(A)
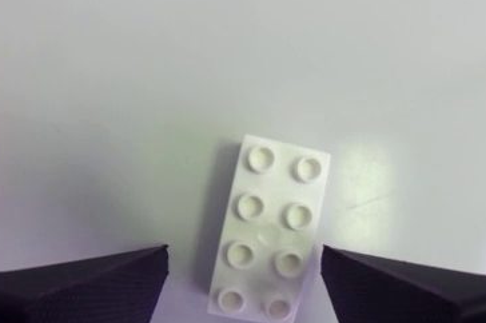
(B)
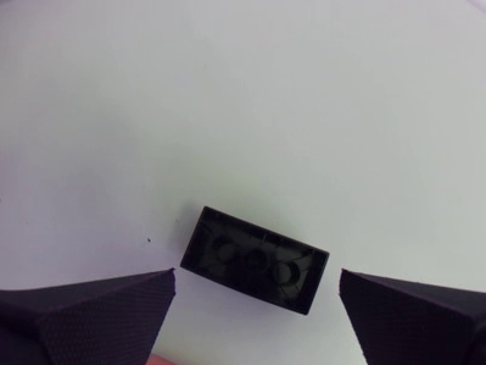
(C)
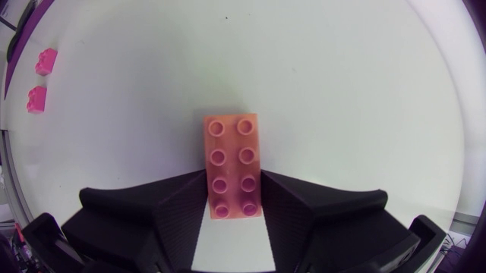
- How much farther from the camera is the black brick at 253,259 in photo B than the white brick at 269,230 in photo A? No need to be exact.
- 2 cm
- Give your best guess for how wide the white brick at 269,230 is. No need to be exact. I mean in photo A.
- 3 cm
